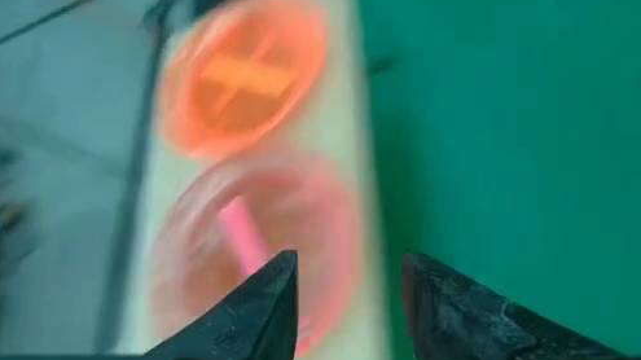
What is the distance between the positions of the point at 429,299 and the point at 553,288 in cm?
29.7

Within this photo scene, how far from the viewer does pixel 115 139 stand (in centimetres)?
197.8

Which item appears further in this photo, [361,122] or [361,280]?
[361,122]

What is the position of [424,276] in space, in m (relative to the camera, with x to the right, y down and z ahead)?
(0.022, 0.021, 0.089)

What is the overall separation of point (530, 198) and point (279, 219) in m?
0.221

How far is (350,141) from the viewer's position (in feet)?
0.930

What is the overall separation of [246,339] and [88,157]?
225.5cm

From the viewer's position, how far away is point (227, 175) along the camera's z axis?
31.5 centimetres

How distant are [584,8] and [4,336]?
7.741 ft

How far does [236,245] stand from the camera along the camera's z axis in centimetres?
29.2

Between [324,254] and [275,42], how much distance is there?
17.4cm

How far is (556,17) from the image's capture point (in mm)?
410

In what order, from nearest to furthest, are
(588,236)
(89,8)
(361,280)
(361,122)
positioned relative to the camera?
(361,280), (361,122), (588,236), (89,8)

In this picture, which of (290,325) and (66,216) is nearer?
(290,325)

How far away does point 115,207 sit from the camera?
1809 mm

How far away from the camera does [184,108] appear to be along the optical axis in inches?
13.66

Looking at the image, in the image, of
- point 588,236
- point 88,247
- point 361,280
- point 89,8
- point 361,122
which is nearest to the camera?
point 361,280

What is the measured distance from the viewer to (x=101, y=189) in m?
1.890

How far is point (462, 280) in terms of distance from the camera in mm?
86

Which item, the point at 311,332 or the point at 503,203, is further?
the point at 503,203

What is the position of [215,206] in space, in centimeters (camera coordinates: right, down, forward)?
(-7.9, 2.0, 31.2)

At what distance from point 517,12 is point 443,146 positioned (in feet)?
0.516

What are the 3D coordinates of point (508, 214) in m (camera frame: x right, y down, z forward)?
(0.162, 0.030, 0.363)
